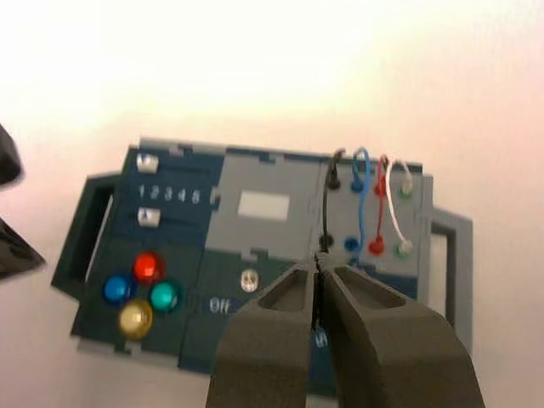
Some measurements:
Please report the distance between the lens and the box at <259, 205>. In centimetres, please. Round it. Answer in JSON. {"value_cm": 36}
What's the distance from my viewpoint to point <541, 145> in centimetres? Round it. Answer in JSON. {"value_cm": 42}
